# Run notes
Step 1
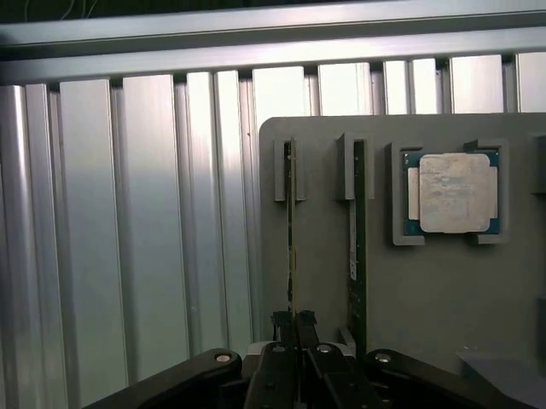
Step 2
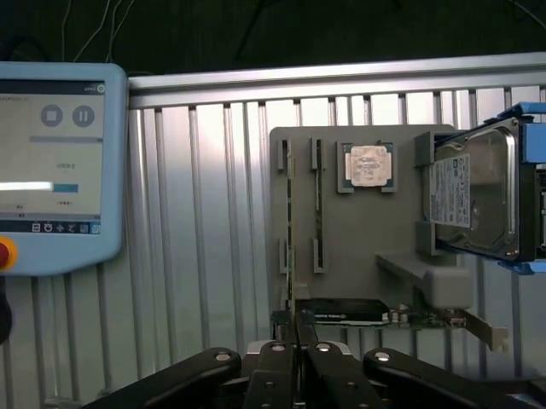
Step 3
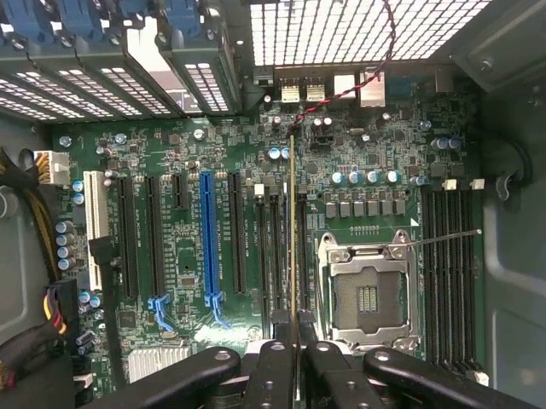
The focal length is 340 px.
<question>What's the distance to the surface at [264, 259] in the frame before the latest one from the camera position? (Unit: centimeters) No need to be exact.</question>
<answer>39</answer>
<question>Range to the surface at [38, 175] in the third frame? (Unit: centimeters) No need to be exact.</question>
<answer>21</answer>
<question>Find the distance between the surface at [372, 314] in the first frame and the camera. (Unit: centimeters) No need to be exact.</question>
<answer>20</answer>
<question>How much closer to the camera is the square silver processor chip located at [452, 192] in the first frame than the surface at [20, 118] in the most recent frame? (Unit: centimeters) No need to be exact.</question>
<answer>4</answer>
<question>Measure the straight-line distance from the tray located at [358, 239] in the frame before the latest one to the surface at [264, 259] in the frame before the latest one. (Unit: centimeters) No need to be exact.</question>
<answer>11</answer>
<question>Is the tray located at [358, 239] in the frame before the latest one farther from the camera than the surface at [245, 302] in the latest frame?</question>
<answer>yes</answer>
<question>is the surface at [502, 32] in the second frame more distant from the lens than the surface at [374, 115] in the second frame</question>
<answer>yes</answer>
